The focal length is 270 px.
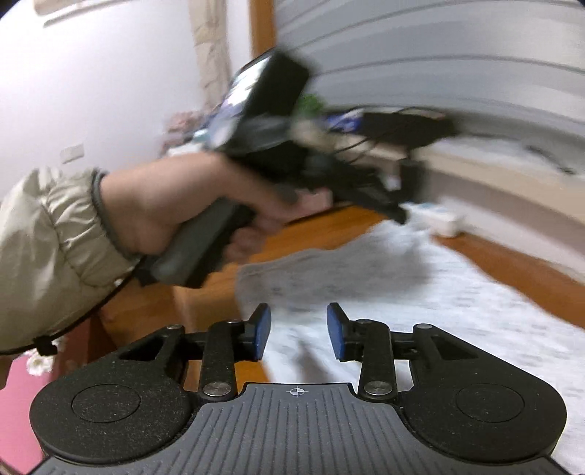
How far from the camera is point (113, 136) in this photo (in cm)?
123.8

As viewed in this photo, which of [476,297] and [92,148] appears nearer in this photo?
[476,297]

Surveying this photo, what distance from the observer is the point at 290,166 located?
0.551 ft

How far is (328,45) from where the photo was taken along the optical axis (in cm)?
62.5

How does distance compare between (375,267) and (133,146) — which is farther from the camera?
(133,146)

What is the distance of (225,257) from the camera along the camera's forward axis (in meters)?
0.20

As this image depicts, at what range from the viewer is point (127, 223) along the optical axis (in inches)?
6.74

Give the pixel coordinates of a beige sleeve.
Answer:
[44, 248]

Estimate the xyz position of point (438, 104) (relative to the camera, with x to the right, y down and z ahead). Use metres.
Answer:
(0.261, -0.261, 0.413)

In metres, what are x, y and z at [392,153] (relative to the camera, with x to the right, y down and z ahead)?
(0.162, -0.158, 0.438)

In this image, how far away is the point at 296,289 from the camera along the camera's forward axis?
25.7 centimetres

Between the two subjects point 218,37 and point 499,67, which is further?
point 218,37

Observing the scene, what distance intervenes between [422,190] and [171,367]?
425mm

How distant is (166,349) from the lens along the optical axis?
0.07m

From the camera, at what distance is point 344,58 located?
0.59 metres

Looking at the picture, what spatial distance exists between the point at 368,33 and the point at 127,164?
145.8 cm

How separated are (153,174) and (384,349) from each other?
17.0 centimetres

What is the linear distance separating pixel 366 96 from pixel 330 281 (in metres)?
0.52
